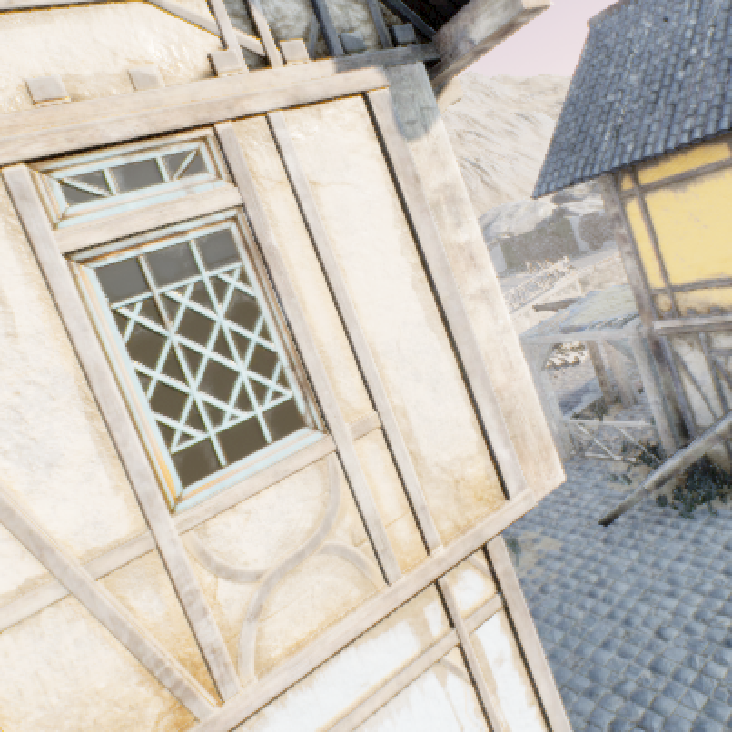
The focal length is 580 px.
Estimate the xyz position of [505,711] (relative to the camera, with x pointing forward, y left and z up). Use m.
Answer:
(4.15, -0.94, -2.28)

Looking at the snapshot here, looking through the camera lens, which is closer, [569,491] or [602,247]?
[569,491]

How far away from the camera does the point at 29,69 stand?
8.92 ft

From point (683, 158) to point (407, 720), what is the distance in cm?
851

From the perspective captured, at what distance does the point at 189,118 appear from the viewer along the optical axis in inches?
114

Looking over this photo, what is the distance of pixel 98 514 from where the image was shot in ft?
9.28

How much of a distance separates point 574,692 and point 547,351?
682 centimetres

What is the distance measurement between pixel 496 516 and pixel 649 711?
194 inches

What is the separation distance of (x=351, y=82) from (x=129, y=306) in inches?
71.2

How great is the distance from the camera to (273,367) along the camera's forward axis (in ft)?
10.4

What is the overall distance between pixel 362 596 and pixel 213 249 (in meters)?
2.09

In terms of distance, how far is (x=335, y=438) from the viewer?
3.31m

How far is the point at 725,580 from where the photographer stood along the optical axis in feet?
27.2

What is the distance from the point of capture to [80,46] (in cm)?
281

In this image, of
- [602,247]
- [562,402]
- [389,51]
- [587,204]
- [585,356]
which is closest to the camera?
[389,51]

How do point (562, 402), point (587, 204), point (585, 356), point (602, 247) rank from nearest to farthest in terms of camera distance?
point (562, 402) → point (585, 356) → point (602, 247) → point (587, 204)

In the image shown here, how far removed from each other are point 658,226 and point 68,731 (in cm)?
979

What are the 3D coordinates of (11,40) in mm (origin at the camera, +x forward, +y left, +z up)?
(2681, 1695, 1563)

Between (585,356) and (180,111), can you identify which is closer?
(180,111)

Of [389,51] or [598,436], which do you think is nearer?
[389,51]

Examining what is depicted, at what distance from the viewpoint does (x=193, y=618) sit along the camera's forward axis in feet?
9.82

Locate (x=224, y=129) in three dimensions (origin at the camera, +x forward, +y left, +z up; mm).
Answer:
(2994, 753, 1265)

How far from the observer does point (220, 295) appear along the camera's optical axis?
3.05 meters
